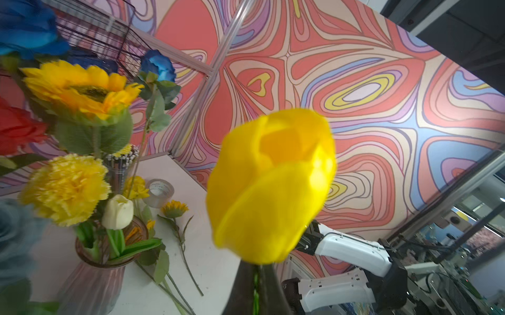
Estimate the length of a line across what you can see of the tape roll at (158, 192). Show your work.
Real size ≈ 10.9 cm
Edges: (155, 208), (162, 179)
Apparent size = √((162 - 155)² + (208 - 179)²) = 30 px
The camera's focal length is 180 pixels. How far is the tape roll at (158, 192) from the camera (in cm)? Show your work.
Distance from the camera = focal length · real size / apparent size = 180 · 10.9 / 30 = 65.4 cm
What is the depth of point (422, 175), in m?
0.650
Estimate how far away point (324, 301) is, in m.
0.507
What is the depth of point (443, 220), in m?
0.637
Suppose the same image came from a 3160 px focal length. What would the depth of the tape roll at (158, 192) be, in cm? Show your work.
Distance from the camera = focal length · real size / apparent size = 3160 · 10.9 / 30 = 1148.1 cm
